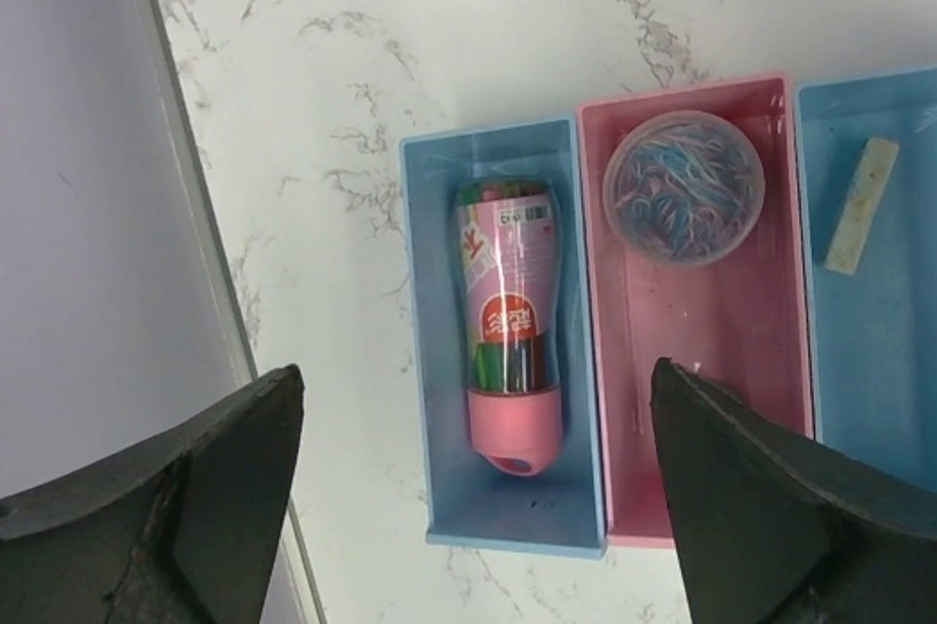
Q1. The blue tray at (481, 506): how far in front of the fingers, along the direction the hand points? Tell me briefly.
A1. Looks like 4 cm.

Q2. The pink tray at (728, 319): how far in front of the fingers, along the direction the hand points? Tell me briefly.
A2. Looks like 11 cm.

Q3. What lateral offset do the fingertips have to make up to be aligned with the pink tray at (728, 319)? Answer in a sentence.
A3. That's 11 cm right.

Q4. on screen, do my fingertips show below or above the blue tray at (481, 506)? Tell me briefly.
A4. In the shot, the fingertips are above the blue tray at (481, 506).

